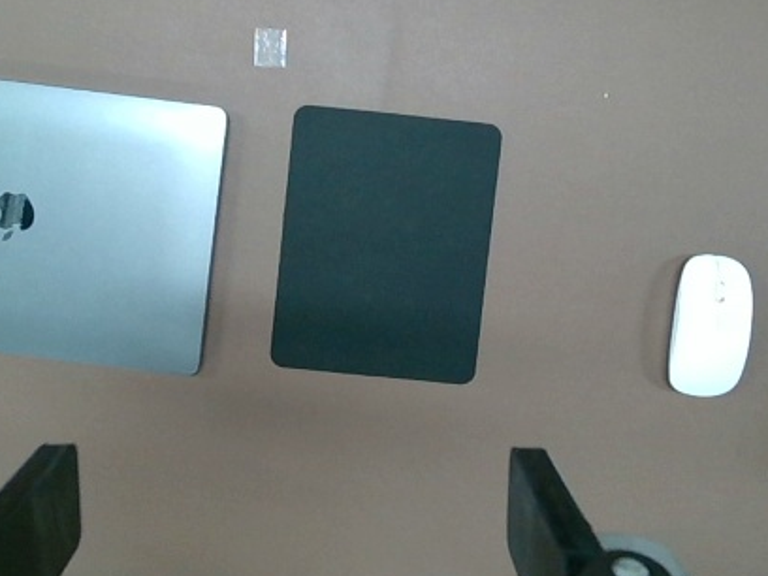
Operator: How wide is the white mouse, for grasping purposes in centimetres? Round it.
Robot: 6 cm
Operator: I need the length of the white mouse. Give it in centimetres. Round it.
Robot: 11 cm
